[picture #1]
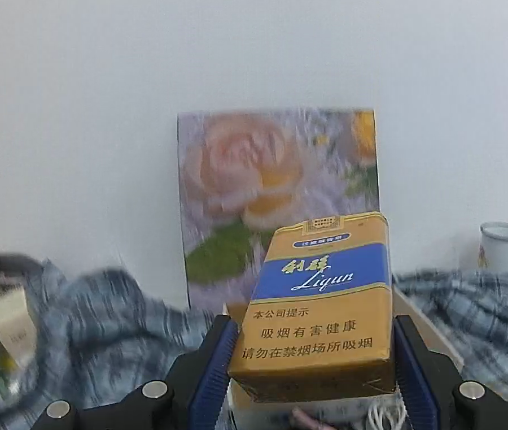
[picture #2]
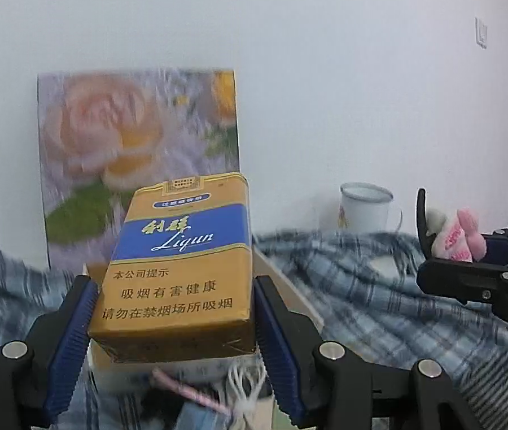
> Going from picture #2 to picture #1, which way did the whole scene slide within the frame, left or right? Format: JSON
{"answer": "right"}
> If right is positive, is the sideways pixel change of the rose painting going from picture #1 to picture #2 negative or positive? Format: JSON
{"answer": "negative"}
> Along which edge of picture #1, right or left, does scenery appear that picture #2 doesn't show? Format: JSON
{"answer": "left"}
